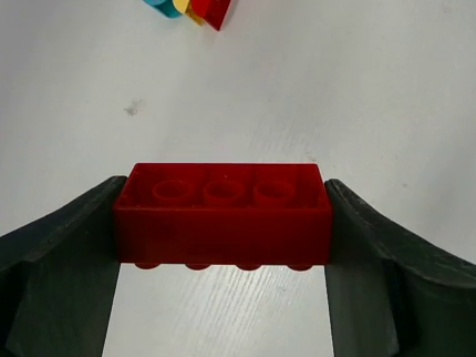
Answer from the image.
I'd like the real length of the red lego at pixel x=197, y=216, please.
2.5 in
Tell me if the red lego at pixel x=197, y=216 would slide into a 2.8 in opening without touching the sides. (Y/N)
Y
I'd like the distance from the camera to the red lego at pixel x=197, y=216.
4.9 in
